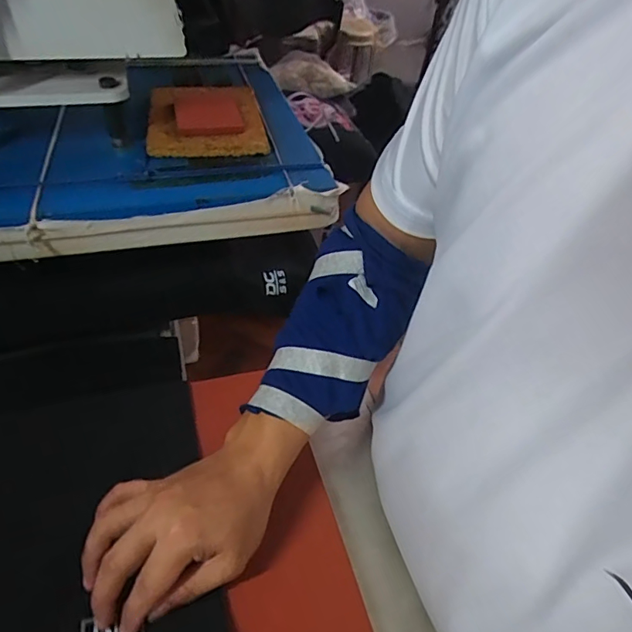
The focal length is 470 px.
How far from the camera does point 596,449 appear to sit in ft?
0.606

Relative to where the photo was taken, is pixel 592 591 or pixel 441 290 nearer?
pixel 592 591

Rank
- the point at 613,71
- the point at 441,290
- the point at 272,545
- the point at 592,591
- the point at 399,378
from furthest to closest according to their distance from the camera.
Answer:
the point at 272,545 > the point at 399,378 > the point at 441,290 > the point at 592,591 > the point at 613,71

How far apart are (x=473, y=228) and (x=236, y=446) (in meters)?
0.236

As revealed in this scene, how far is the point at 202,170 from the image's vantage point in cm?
51.3

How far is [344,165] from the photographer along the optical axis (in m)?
1.383

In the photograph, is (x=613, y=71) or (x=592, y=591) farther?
(x=592, y=591)

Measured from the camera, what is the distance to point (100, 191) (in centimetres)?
46.9

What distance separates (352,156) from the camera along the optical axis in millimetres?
1405

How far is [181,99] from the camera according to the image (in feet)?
2.010

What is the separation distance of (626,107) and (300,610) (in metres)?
0.354

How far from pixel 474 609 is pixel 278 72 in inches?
82.63

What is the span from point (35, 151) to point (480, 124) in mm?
484

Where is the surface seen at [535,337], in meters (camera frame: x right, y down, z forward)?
(0.091, 0.009, 0.201)

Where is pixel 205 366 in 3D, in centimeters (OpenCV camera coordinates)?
(-38.9, 17.7, 159.2)

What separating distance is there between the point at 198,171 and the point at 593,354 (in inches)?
17.24

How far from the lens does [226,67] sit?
73.3 centimetres

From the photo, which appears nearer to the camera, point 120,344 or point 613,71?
point 613,71

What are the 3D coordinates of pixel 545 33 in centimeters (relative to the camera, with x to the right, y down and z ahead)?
(8.8, -10.9, 19.0)

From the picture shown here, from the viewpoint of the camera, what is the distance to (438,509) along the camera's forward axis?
28.6 cm

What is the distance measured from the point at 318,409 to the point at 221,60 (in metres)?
0.628

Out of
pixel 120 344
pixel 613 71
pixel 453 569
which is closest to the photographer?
pixel 613 71

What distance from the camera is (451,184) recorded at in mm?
251
